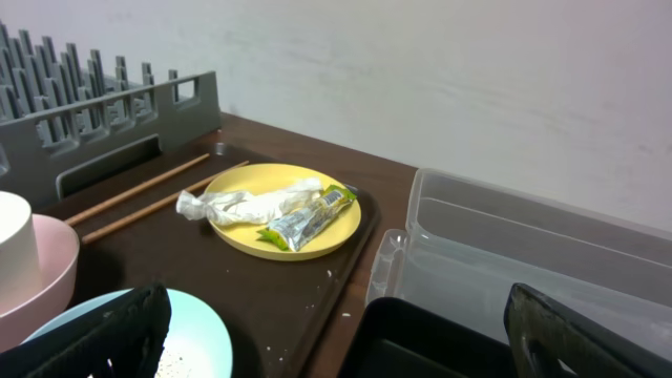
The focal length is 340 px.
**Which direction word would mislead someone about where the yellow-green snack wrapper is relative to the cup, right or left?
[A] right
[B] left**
B

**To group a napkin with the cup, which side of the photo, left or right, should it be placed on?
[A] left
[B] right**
A

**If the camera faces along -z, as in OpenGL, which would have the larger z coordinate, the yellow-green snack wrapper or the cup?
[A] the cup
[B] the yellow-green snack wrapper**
A

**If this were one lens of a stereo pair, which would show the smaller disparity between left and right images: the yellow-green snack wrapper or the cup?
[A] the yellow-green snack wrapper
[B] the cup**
A

